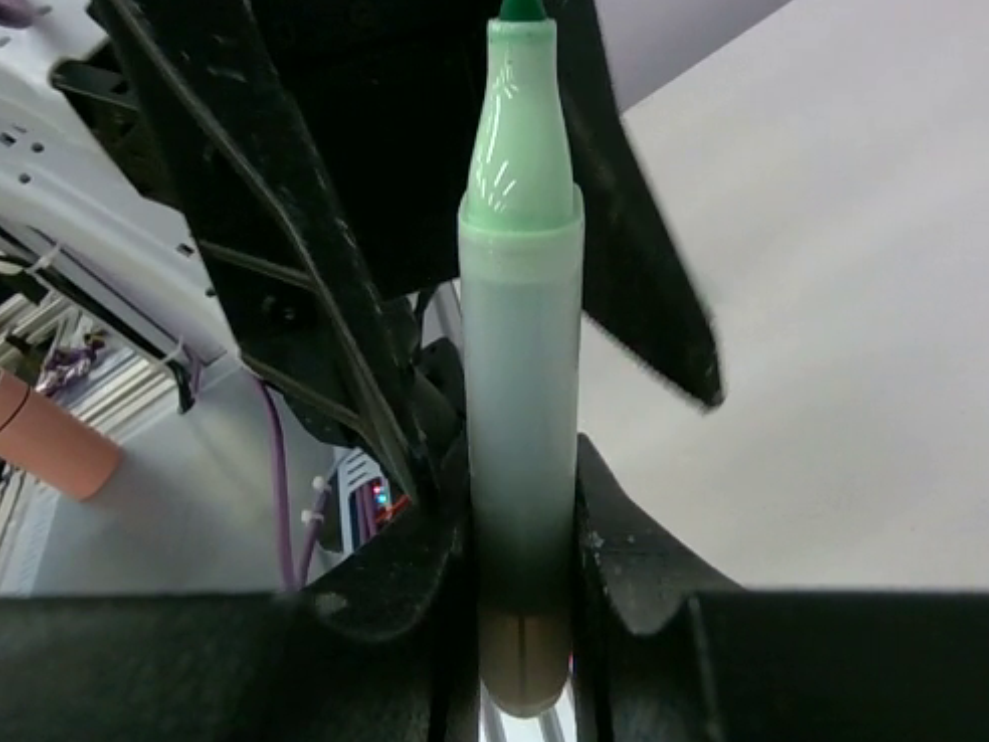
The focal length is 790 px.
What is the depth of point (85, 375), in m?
0.94
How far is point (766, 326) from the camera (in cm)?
46.2
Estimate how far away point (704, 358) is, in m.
0.11
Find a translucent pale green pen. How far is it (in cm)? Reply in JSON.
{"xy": [521, 210], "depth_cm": 8.1}
